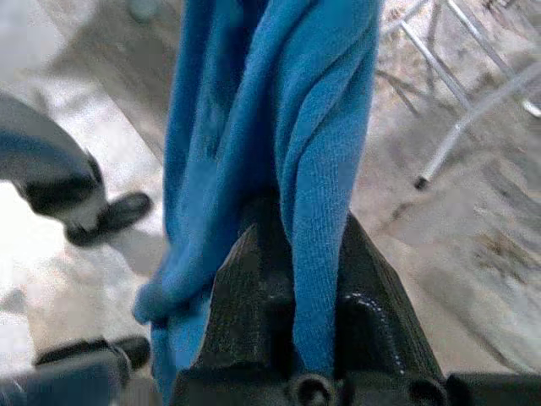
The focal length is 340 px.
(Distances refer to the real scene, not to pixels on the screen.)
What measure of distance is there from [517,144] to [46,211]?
4.077 feet

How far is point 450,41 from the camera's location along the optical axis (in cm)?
116.1

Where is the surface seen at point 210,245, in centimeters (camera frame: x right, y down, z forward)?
(-1.6, 1.3, 9.6)

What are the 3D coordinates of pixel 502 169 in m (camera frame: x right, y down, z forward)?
(0.700, -0.091, 1.021)

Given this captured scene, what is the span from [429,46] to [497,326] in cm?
87.5

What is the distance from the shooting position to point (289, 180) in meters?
0.062

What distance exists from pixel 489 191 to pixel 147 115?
0.972 m

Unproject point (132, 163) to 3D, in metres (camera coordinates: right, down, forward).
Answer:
(-0.326, -0.087, 0.821)

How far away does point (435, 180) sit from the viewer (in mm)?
966

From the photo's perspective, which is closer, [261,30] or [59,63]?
[261,30]

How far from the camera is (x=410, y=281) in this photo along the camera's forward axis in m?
0.867

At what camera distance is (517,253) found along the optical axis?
947 millimetres

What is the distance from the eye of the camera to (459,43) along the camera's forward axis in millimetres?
1165

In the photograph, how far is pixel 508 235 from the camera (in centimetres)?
95.8

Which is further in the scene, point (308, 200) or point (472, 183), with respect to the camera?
point (472, 183)

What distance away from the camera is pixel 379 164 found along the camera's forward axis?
94.9 cm

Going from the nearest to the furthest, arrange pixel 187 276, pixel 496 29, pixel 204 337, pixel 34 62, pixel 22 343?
pixel 204 337 → pixel 187 276 → pixel 22 343 → pixel 34 62 → pixel 496 29

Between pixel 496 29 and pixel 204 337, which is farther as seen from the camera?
pixel 496 29

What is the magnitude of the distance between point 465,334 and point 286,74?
999 millimetres

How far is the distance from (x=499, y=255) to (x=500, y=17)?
903 mm

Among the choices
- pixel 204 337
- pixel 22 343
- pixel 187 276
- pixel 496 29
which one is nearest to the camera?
pixel 204 337

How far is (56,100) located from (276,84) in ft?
3.155

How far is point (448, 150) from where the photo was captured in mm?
921
